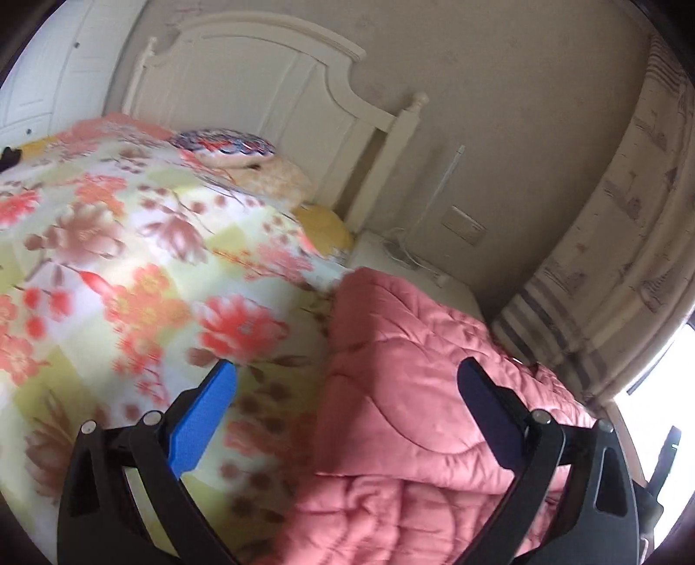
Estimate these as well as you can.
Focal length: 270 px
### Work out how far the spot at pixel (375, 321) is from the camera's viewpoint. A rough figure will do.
18 cm

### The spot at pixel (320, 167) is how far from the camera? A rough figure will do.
96 cm

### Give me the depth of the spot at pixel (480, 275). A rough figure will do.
110 cm

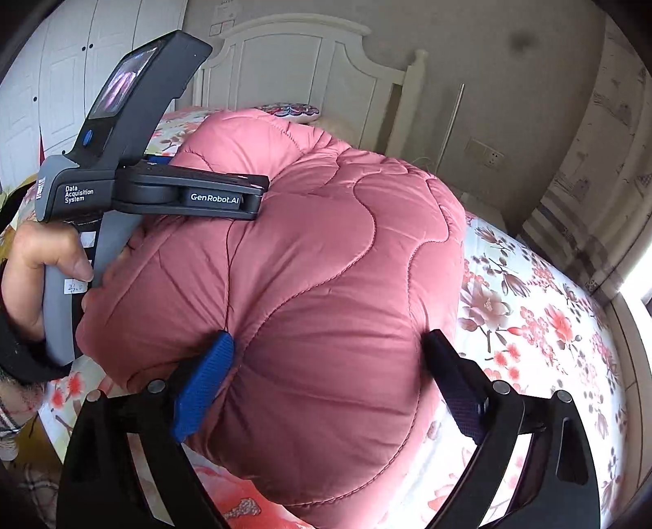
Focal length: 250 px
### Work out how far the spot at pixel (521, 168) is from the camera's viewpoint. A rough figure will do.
84 cm

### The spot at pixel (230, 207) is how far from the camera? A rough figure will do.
13 cm

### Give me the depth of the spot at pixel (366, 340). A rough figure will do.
10 cm

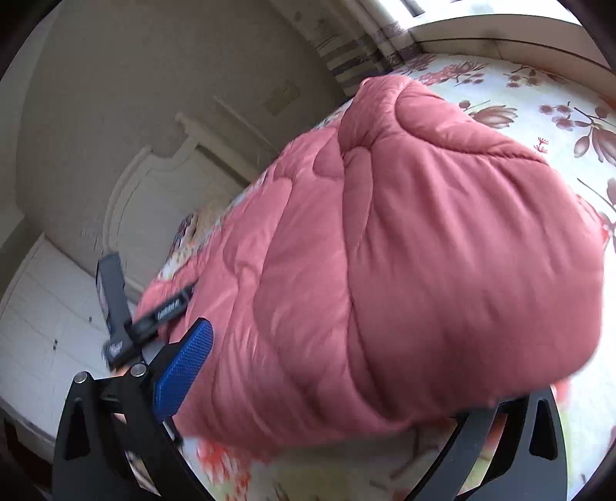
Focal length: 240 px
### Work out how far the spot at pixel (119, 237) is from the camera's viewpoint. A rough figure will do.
139 cm

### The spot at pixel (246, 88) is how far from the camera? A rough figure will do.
95 cm

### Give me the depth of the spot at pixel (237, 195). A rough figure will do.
132 cm

